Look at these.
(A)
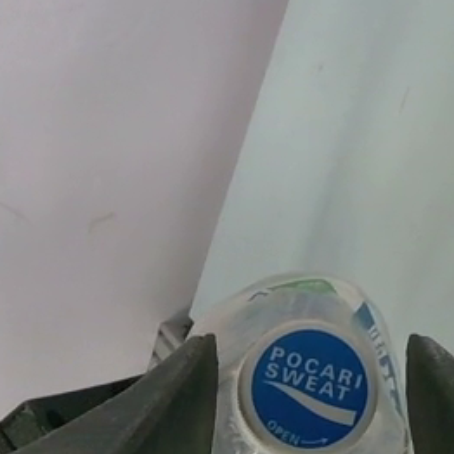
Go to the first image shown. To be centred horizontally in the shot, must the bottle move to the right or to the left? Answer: left
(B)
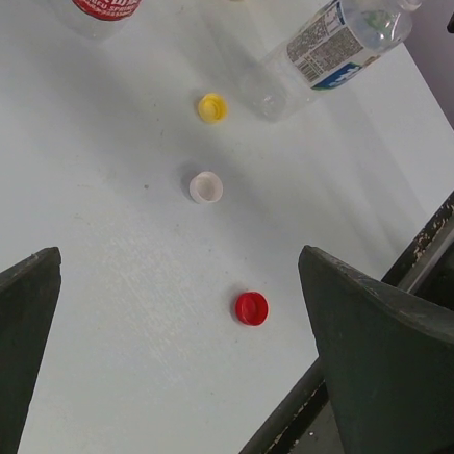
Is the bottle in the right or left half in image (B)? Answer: right
